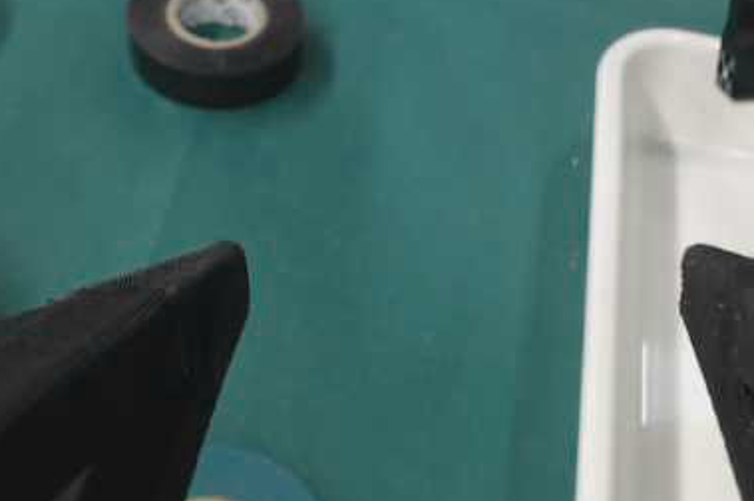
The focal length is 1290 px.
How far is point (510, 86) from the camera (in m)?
0.512
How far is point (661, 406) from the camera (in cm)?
42.4
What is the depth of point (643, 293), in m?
0.452
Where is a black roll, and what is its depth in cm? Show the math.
Pixel: (213, 24)
Opposite edges: (130, 33), (303, 33)
Size in pixels = 303 − 130 = 173 px
Physical size ≈ 6.3 cm
Depth = focal length × physical size / size in pixels = 1290 × 6.3 / 173 = 47.0 cm
